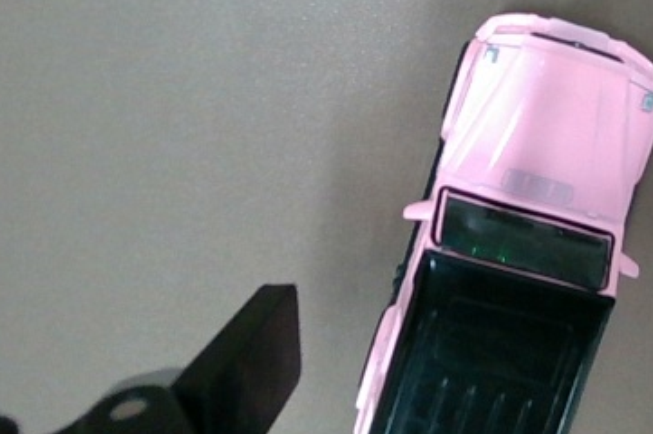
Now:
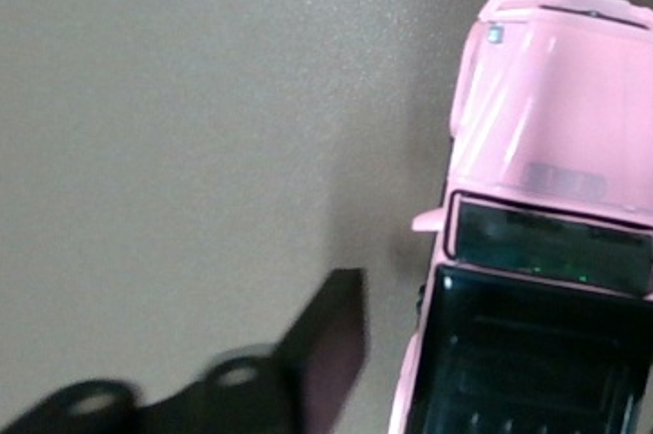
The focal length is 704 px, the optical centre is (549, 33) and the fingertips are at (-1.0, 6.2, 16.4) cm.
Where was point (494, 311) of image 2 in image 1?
[470, 292]
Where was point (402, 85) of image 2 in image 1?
[390, 84]
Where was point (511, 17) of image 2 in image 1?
[505, 41]
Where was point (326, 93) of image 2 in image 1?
[321, 86]
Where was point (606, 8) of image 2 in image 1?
[589, 39]
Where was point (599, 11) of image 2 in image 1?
[582, 42]
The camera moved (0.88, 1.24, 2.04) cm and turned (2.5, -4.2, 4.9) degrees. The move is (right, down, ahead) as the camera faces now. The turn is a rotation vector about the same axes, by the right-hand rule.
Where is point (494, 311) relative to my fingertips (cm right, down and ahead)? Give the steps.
In image 1: (470, 292)
Lens distortion: small
Without the rotation = (470, 292) rotated by (-2.5, 4.2, -4.9) degrees = (545, 330)
Parallax in x = 545 - 494 = 51 px
Pixels from centre = 545 - 549 = -4 px
Depth = (focal length × move right - pixels from centre × move ahead) / parallax = (704 × 0.88 - (-4) × 2.04) / 51 = (619.52 - (-8.16)) / 51 = 627.68 / 51 = 12.3 cm
Right of the camera = (x - centre x) × depth / focal length = (494 - 549) × 12.3 / 704 = -1.0 cm
Down from the camera = (y - centre y) × depth / focal length = (311 - 33) × 12.3 / 704 = 4.9 cm
From the fingertips = (right, down, depth) - fingertips = (-1.0, 4.9, 12.3) - (-1.0, 6.2, 16.4) = (0.0, -1.3, -4.1) cm
If I closed now, would that point be between the fingertips? maybe
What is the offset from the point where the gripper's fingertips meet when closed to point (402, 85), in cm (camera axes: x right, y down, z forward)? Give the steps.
In image 1: (390, 84)
Lens distortion: small
Without the rotation = (390, 84) rotated by (-2.5, 4.2, -4.9) degrees = (449, 125)
Parallax in x = 449 - 402 = 47 px
Pixels from centre = 449 - 549 = -100 px
Depth = (focal length × move right - pixels from centre × move ahead) / parallax = (704 × 0.88 - (-100) × 2.04) / 47 = (619.52 - (-204)) / 47 = 823.52 / 47 = 17.5 cm
Right of the camera = (x - centre x) × depth / focal length = (402 - 549) × 17.5 / 704 = -3.7 cm
Down from the camera = (y - centre y) × depth / focal length = (85 - 33) × 17.5 / 704 = 1.3 cm
From the fingertips = (right, down, depth) - fingertips = (-3.7, 1.3, 17.5) - (-1.0, 6.2, 16.4) = (-2.7, -4.9, 1.1) cm
If I closed now, would that point be between the fingertips? no
